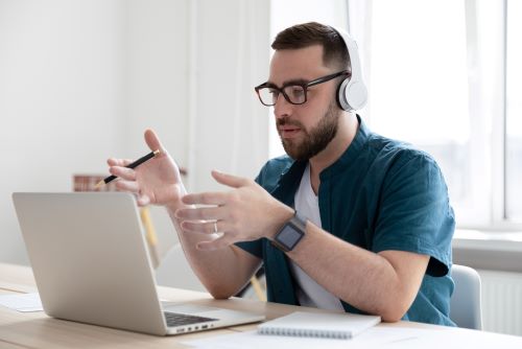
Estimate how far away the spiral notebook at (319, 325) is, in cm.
173.7
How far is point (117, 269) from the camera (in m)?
1.75
